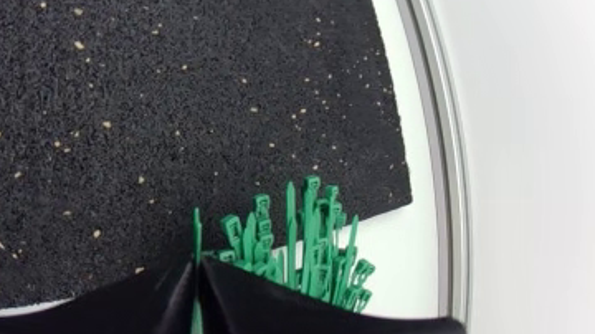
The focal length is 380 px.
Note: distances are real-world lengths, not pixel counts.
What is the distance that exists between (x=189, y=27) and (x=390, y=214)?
28.9cm

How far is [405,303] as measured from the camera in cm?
43.4

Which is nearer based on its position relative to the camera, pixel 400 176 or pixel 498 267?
pixel 400 176

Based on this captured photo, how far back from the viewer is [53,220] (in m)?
0.193

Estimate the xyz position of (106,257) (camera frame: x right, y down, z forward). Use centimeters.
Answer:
(-12.0, 5.9, 21.3)

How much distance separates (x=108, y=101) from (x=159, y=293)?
0.197 meters

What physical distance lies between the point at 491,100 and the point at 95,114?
459 millimetres

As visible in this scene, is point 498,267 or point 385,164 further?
point 498,267

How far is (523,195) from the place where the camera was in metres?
0.427

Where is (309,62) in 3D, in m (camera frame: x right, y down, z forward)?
(0.014, -0.095, 0.337)

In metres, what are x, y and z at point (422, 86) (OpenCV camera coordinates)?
(0.171, -0.104, 0.479)

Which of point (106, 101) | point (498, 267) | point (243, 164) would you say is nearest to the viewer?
point (106, 101)

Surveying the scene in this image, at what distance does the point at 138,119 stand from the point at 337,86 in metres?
0.197

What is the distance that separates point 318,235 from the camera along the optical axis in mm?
211

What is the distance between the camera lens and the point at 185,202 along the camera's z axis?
251 millimetres

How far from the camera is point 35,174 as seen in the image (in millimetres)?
188

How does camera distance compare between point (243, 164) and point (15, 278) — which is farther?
point (243, 164)

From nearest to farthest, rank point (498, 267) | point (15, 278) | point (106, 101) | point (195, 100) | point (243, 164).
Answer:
point (15, 278) → point (106, 101) → point (195, 100) → point (243, 164) → point (498, 267)

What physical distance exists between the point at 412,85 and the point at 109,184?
1.279 ft

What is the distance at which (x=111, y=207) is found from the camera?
21.8cm

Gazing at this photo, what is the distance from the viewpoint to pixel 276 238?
0.297 metres

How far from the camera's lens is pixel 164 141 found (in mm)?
245

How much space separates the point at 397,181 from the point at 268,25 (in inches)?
8.35
